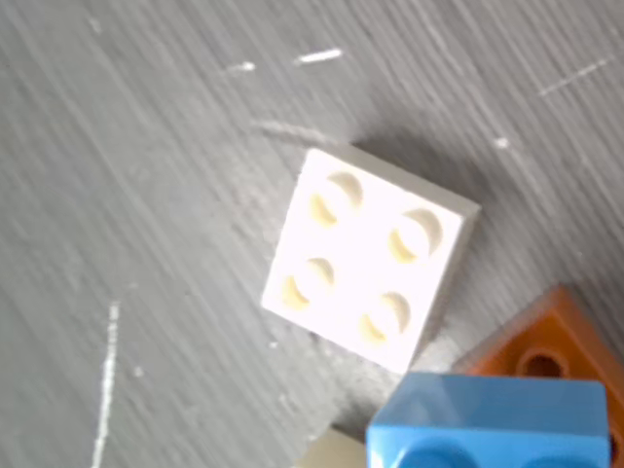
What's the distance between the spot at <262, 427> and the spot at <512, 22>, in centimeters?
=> Around 10.2 cm.
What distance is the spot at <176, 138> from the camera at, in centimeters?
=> Maybe 16.0 cm.
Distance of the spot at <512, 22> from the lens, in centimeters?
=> Around 12.4 cm.
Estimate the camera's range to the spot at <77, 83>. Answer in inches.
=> I'd estimate 6.7 in.
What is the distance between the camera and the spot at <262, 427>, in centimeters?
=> Looks like 16.2 cm.
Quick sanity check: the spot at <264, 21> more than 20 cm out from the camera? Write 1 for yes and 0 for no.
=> 0
